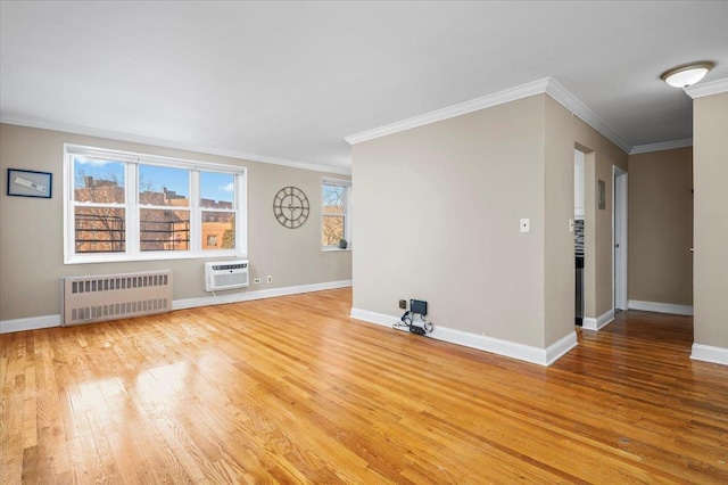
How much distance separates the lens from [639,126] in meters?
4.27

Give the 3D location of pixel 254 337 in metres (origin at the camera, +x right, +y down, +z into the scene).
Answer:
(-1.23, 1.06, 3.90)

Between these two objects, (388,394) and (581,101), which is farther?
(581,101)

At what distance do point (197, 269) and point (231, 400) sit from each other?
3593 mm

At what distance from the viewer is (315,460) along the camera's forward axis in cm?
178

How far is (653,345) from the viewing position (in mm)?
3561

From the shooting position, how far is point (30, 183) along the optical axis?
4.18 m

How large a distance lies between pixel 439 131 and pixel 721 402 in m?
3.16

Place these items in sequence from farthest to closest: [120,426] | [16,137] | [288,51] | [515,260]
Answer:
[16,137]
[515,260]
[288,51]
[120,426]

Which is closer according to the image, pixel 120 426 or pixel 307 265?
pixel 120 426

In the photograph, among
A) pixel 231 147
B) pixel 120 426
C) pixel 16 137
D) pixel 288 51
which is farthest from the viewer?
pixel 231 147

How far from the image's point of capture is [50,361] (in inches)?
124

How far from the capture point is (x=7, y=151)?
160 inches

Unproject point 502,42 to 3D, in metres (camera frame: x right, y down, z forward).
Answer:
(0.96, -1.38, 2.41)

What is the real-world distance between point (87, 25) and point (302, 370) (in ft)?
9.44

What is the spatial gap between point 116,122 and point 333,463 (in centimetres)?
459

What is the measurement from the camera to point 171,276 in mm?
5105

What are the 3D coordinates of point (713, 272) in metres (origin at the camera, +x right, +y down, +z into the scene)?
(3.13, 0.27, 3.11)

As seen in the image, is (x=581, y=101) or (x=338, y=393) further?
(x=581, y=101)

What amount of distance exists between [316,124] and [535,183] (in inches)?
102

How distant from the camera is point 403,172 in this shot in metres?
4.20

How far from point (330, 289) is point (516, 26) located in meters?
5.72

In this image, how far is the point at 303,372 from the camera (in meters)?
2.91
